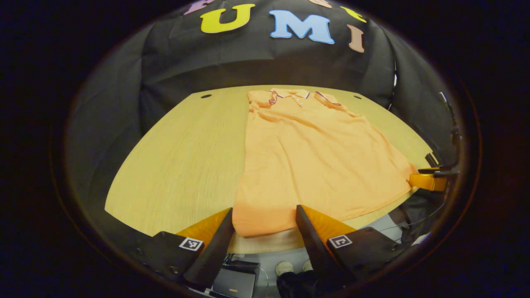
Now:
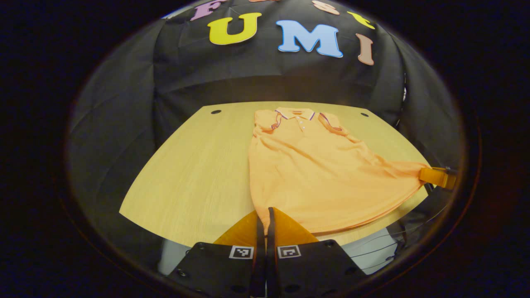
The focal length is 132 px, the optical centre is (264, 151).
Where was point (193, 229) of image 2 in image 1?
[186, 218]
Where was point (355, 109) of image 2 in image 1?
[347, 92]
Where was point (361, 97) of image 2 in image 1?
[352, 82]
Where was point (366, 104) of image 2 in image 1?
[358, 88]
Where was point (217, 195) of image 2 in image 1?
[214, 172]
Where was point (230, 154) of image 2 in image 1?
[225, 129]
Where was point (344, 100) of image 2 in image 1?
[336, 85]
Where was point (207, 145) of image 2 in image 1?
[199, 124]
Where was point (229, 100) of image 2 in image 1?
[219, 86]
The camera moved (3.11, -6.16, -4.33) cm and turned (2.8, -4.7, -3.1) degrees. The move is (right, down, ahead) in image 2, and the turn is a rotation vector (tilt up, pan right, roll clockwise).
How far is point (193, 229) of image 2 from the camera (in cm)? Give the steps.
In image 1: (186, 218)
Lens distortion: too large to triangulate
Depth ≈ 19.2 cm
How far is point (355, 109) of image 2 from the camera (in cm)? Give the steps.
In image 1: (347, 92)
Lens distortion: too large to triangulate
Depth ≈ 70.9 cm
